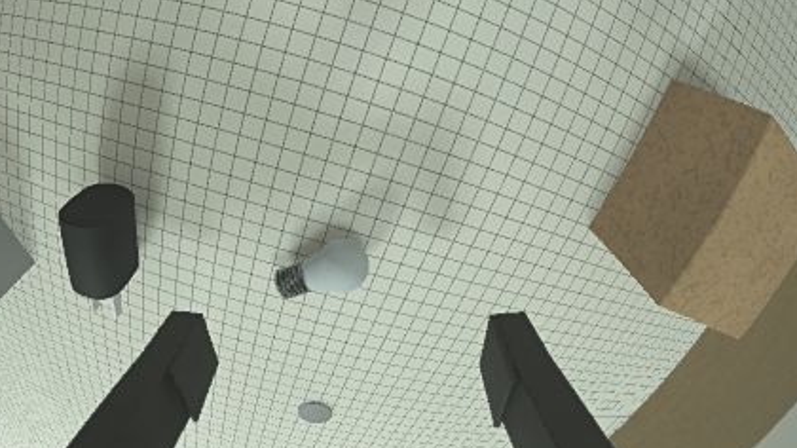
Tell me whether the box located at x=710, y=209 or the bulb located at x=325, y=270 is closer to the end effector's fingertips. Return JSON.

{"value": "bulb"}

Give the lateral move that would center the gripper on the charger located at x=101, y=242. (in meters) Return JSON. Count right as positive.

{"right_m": -0.096}

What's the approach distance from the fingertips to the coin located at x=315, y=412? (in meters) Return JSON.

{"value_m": 0.059}

